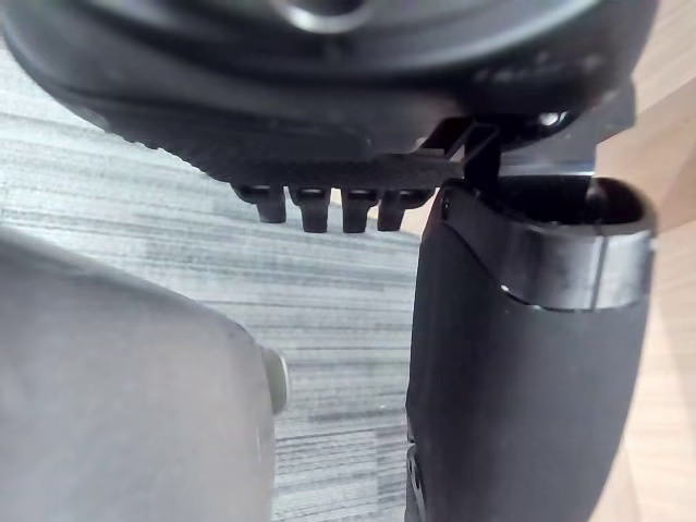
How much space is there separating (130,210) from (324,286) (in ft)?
0.956

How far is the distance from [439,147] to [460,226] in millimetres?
24

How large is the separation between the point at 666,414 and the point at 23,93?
1103 millimetres

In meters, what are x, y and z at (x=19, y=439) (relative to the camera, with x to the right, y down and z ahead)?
(-0.064, 0.035, 0.063)

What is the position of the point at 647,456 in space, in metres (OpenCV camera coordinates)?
(0.521, 0.339, 0.525)

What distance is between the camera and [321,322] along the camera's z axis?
517 mm

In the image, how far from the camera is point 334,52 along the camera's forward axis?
0.038 m

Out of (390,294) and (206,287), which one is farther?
(390,294)

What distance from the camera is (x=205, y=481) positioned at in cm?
9.2

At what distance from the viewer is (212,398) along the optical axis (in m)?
0.075

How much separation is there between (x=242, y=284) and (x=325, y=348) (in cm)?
15.8

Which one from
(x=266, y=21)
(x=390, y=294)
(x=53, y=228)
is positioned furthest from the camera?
(x=390, y=294)

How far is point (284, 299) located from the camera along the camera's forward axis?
1.668 feet

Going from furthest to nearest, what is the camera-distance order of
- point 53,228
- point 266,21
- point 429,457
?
point 53,228, point 429,457, point 266,21

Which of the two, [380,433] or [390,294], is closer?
[380,433]

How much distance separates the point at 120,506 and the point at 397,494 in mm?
507

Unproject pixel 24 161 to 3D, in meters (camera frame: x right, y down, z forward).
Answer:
(-0.422, -0.129, 0.448)

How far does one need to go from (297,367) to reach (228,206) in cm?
27.2

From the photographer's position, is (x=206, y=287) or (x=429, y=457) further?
(x=206, y=287)

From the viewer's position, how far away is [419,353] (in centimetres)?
6.3

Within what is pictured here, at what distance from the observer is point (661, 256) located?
1.827 feet

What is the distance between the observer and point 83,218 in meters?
0.450

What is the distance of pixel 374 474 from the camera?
46.7cm
